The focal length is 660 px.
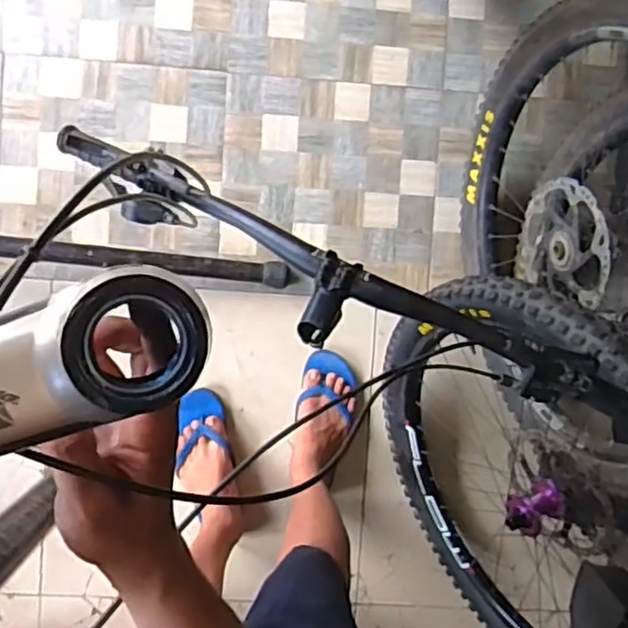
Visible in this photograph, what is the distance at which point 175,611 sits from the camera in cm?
38.6

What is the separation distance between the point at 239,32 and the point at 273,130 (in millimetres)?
188

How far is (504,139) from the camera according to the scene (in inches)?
43.11

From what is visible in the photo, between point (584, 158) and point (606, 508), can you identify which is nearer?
point (606, 508)

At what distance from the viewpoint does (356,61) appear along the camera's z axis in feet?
3.97

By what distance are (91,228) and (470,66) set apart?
76.4 cm

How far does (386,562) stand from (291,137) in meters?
0.84

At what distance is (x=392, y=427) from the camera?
3.999 ft

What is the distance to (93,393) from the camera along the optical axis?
0.24m

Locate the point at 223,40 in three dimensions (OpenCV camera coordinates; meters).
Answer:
(-0.165, -0.504, 1.201)

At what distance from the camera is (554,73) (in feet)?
4.03

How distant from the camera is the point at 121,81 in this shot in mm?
1210

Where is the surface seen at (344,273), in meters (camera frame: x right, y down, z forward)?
(0.032, -0.041, 0.657)

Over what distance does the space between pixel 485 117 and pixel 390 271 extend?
0.33 m

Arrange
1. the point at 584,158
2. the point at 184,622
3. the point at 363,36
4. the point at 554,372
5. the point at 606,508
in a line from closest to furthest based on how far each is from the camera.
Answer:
the point at 184,622, the point at 554,372, the point at 606,508, the point at 584,158, the point at 363,36

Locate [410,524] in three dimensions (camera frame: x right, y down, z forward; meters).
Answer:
(0.188, 0.407, 1.281)

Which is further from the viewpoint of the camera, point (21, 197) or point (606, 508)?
point (21, 197)

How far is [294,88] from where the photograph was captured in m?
1.22

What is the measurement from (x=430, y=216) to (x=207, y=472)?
0.63m

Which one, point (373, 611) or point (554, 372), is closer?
point (554, 372)

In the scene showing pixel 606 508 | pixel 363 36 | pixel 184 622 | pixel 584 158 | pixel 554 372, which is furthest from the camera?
pixel 363 36

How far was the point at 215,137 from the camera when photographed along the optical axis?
122.9 centimetres

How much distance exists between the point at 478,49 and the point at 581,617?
3.596ft
